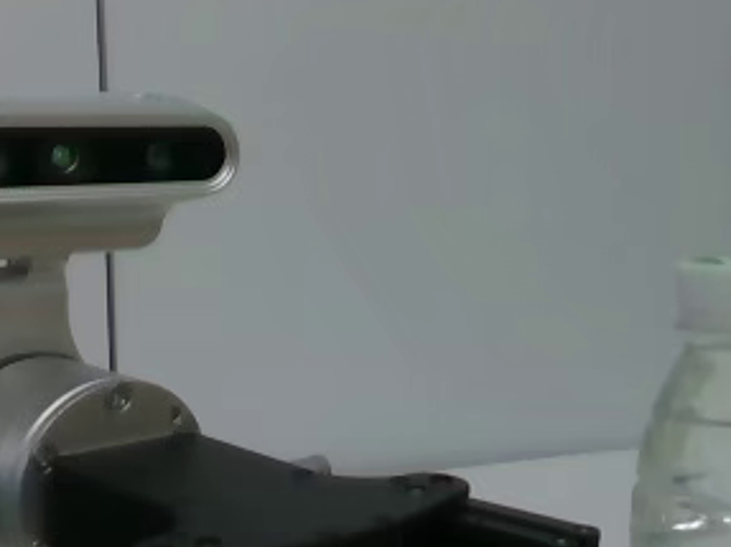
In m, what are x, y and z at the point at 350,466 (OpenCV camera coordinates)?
(-0.009, 0.115, 0.933)

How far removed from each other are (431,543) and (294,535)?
4.1cm

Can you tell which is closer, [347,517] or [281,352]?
[347,517]

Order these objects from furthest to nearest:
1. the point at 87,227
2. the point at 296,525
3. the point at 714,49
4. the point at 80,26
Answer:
the point at 714,49
the point at 80,26
the point at 87,227
the point at 296,525

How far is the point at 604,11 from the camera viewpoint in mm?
937

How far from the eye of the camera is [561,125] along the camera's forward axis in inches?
37.00

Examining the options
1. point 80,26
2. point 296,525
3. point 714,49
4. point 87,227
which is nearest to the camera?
point 296,525

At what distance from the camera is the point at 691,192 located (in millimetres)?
974

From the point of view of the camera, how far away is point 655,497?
0.45 m

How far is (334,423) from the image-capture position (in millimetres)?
924

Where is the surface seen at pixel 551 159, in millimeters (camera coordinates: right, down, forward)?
(114, -70, 941)

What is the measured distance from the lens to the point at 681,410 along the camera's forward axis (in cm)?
44.7

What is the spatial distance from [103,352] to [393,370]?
171 mm

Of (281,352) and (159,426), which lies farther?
(281,352)

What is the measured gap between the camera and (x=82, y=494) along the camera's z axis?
393 mm

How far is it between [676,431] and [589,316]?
521 mm

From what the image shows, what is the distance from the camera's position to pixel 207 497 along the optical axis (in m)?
0.38

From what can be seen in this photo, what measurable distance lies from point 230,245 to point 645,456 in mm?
465

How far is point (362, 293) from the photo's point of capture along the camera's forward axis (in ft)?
3.01

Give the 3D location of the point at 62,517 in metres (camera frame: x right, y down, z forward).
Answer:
(-0.075, 0.061, 0.401)

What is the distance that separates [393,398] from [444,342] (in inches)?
1.79

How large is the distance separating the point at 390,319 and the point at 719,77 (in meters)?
0.26

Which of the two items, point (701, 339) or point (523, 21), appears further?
point (523, 21)
